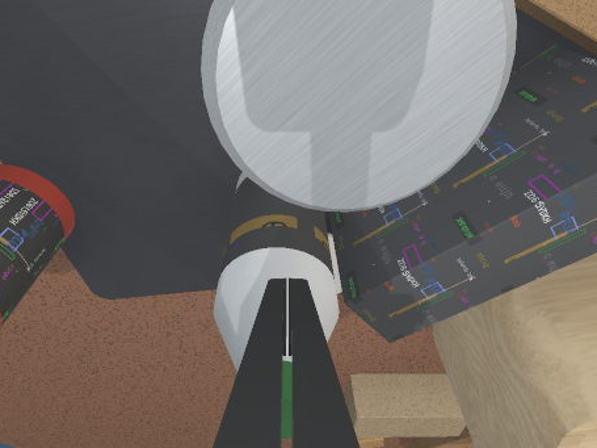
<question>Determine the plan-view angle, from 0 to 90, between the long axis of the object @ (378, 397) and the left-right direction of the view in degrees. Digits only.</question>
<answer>2</answer>
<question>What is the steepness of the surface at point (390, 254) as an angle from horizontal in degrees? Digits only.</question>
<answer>90</answer>
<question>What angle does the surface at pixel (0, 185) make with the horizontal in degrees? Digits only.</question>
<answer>90</answer>
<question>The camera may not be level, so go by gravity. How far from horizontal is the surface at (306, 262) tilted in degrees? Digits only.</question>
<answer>90</answer>
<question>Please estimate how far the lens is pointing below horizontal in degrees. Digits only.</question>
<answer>52</answer>
